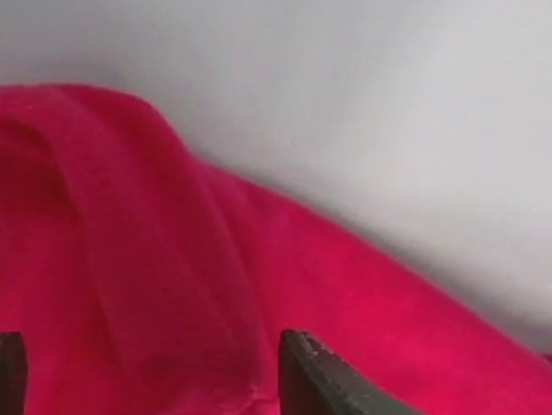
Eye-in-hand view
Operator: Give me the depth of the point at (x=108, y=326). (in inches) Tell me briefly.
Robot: The point at (x=108, y=326) sits about 5.9 inches away.
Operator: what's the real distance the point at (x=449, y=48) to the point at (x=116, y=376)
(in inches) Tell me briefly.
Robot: About 3.9 inches, straight-line.
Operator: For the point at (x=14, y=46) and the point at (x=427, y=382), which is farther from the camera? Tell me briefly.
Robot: Probably the point at (x=427, y=382).
